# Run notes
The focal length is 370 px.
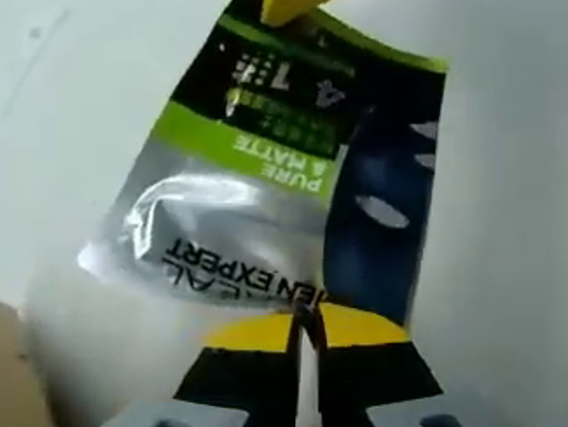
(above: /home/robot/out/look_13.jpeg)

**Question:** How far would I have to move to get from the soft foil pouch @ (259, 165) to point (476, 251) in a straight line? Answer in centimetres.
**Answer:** around 9.8 cm

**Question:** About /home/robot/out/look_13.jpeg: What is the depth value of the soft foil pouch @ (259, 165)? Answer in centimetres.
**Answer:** around 15.0 cm

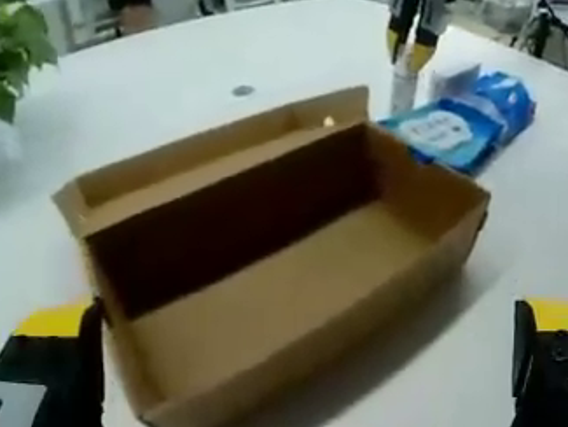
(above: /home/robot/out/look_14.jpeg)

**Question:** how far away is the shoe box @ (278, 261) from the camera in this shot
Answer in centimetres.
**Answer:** around 34.9 cm

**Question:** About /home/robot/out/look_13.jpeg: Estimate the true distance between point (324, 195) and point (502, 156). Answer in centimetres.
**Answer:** around 8.5 cm

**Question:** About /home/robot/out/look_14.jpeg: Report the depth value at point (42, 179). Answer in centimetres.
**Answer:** around 45.8 cm

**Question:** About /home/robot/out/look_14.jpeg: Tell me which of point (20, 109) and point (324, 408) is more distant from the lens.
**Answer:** point (20, 109)

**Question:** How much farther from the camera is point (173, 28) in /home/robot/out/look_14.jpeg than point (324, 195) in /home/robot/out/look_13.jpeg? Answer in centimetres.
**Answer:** 79.8 cm

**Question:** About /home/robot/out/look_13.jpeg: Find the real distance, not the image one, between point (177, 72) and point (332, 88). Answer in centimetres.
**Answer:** around 10.3 cm

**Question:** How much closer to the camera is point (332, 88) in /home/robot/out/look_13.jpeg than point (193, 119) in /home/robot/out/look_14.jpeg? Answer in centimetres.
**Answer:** 38.9 cm

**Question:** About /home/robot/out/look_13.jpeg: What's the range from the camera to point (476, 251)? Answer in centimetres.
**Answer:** around 14.0 cm

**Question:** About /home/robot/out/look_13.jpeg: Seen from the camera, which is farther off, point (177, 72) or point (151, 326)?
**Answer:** point (177, 72)

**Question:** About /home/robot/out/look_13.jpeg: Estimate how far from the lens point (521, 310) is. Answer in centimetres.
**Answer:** around 12.8 cm

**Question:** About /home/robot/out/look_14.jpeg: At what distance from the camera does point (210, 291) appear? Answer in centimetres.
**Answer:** around 32.7 cm

